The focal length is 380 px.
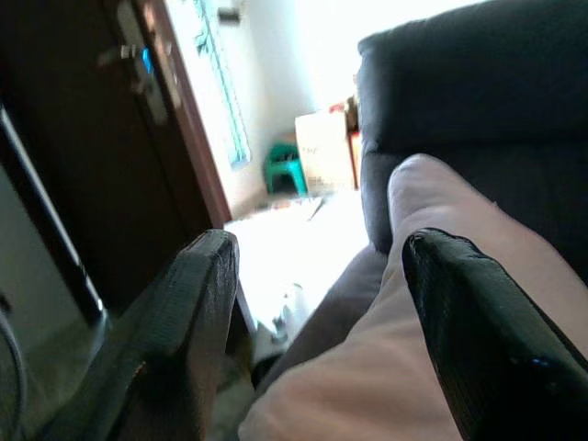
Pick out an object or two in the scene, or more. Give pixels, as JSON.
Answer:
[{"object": "pillow", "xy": [386, 367]}]

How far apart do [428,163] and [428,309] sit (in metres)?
0.376

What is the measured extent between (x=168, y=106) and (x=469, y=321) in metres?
1.009

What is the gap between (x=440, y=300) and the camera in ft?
0.268

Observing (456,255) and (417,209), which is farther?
(417,209)

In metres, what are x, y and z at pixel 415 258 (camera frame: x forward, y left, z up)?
(0.098, -0.032, -0.010)

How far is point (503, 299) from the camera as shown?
64 mm

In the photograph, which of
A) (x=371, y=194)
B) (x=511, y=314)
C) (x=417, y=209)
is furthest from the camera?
(x=371, y=194)

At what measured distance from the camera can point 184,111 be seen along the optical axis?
0.973 metres

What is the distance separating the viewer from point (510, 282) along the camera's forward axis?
69 mm

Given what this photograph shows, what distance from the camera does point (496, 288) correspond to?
0.220 ft

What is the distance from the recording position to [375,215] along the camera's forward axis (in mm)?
686

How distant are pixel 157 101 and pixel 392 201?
78.5cm

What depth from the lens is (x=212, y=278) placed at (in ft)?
0.241

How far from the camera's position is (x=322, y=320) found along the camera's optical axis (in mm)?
529

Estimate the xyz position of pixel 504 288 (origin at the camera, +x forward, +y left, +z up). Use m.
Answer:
(0.067, -0.038, -0.012)

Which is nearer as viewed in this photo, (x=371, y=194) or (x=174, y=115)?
(x=371, y=194)

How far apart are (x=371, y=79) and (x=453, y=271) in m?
0.661
